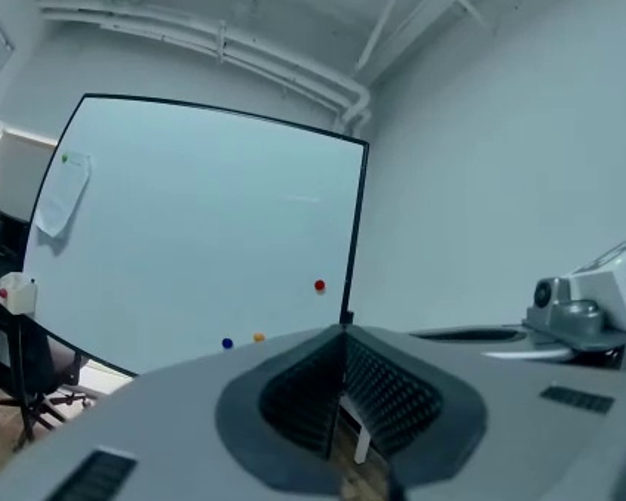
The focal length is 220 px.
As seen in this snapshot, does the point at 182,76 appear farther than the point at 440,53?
Yes

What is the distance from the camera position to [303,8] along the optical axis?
1.394 meters

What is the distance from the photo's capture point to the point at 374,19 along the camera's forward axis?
4.491ft

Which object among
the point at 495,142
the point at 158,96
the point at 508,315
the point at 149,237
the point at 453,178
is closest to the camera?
the point at 149,237

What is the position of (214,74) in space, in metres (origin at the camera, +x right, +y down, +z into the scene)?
(-0.931, -1.522, 1.560)

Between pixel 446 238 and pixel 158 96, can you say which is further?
pixel 158 96

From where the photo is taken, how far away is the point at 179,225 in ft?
1.978

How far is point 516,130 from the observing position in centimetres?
77.3

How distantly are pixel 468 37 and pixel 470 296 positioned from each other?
190.9 centimetres

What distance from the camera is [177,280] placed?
0.595m

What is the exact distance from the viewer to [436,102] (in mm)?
1311

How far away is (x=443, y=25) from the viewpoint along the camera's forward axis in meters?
1.194

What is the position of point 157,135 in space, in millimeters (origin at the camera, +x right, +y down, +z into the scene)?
(-525, -356, 605)

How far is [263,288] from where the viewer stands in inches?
24.58

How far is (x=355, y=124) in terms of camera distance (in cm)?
189.5

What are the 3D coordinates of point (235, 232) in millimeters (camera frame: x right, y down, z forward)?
(-220, -47, 622)

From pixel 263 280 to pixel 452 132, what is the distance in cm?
146.4

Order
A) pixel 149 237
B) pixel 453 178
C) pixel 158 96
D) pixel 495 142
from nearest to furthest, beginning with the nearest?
pixel 149 237
pixel 495 142
pixel 453 178
pixel 158 96

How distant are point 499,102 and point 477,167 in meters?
0.434

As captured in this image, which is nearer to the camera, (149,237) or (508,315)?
(149,237)

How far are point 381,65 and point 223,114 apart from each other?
195.0 centimetres

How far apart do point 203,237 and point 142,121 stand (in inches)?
18.82

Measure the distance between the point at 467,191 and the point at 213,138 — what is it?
1278 millimetres
